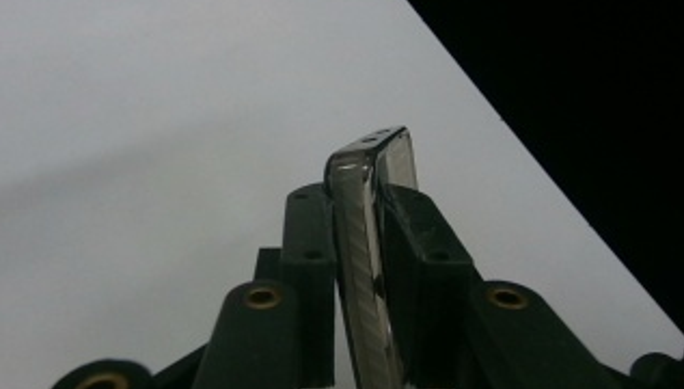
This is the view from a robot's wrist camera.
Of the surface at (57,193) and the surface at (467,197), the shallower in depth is the surface at (57,193).
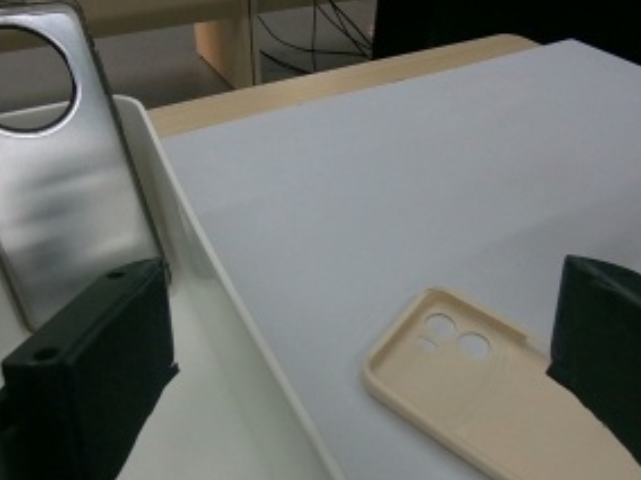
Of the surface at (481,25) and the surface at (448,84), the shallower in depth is the surface at (448,84).
